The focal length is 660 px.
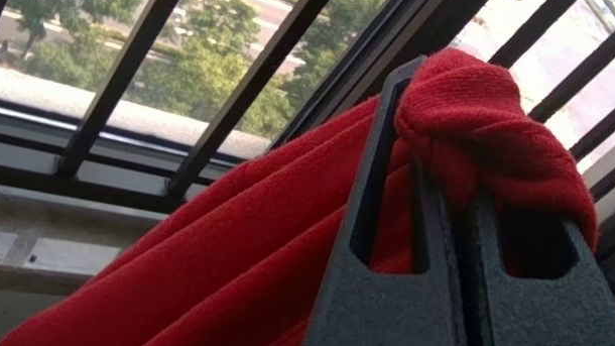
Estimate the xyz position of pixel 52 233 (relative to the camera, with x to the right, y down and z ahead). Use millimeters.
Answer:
(-285, 66, 792)

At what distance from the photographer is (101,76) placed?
745 millimetres

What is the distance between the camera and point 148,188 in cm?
81.2

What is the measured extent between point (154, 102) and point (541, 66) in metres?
0.501

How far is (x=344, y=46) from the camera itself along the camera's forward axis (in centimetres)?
82.7

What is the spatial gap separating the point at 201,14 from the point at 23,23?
0.565 feet

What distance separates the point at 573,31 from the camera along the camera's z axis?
0.822m

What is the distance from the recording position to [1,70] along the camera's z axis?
2.351ft

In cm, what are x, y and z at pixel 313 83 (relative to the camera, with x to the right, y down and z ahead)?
(0.9, -11.8, 85.9)

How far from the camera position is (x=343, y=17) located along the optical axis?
2.574 feet

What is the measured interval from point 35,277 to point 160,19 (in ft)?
1.066

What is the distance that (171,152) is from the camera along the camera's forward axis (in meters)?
0.853

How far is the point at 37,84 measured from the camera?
73.9 centimetres

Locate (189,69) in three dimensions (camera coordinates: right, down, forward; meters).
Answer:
(-0.133, -0.120, 0.766)

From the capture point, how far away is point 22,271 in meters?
0.749
